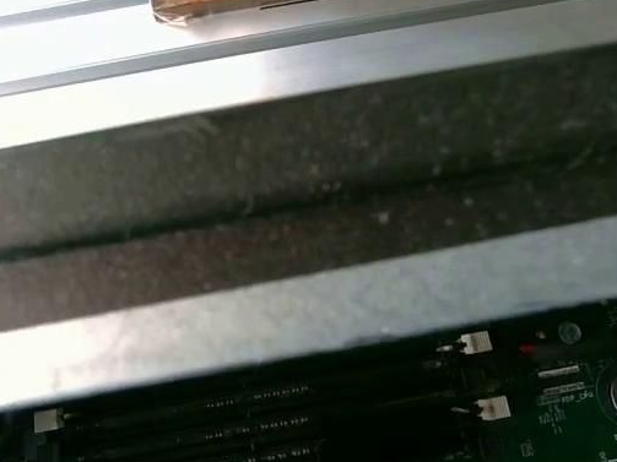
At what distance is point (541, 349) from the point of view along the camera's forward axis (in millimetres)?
179

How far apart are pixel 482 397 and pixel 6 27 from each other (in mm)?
272

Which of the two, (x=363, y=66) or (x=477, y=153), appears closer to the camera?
(x=477, y=153)

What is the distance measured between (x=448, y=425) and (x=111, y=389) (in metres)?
0.16

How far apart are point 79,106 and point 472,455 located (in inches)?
8.66

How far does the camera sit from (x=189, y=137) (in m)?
0.03

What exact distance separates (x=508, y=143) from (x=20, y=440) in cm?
19.2

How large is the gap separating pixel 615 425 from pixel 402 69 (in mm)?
167

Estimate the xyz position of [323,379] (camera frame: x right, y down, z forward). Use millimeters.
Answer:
(5, 52, 173)

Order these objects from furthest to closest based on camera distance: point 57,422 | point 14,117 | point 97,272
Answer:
point 14,117 → point 57,422 → point 97,272

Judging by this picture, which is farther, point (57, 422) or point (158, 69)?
point (158, 69)

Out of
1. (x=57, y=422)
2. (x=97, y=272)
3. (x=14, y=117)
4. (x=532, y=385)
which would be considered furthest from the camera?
(x=14, y=117)

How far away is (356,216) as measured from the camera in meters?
0.04

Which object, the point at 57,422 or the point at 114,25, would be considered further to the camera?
the point at 114,25

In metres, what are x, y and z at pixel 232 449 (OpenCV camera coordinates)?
(-0.026, 0.075, 0.166)

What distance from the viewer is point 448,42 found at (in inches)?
9.28

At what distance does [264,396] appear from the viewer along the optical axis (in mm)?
171

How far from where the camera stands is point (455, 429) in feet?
0.56

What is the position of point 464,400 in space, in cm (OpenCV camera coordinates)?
(5.3, 5.8, 17.1)

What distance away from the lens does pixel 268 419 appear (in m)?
0.17

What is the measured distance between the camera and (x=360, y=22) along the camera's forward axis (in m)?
0.24

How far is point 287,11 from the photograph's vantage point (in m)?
0.24

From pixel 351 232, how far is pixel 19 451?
0.604 feet
